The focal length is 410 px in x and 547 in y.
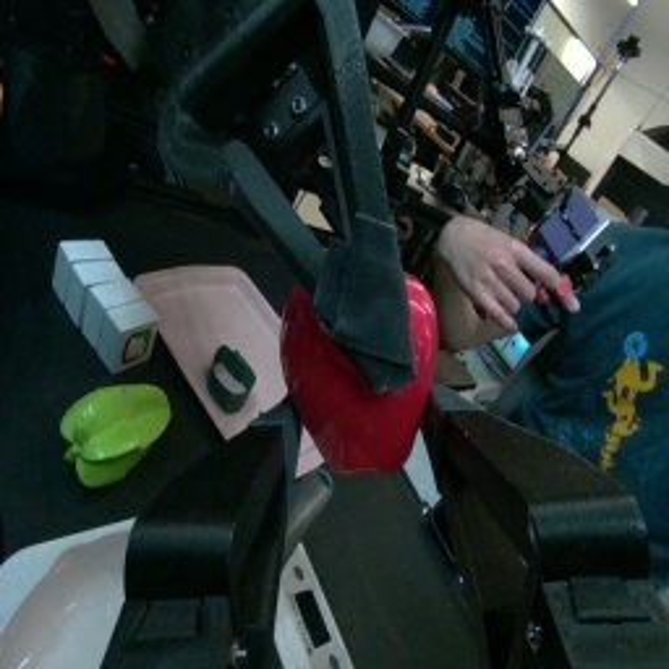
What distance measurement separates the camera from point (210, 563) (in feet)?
0.228

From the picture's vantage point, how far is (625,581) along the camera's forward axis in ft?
0.227

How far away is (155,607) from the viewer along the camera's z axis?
7.0 cm

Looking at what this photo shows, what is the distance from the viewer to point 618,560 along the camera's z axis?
69mm

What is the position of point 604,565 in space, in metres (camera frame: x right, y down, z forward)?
(0.046, 0.029, 0.069)

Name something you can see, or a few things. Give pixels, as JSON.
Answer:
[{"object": "person", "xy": [589, 354]}]

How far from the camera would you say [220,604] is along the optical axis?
0.070 m

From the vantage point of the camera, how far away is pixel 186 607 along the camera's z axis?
0.228 ft

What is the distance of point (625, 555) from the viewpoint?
69 millimetres

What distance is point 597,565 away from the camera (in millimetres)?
69
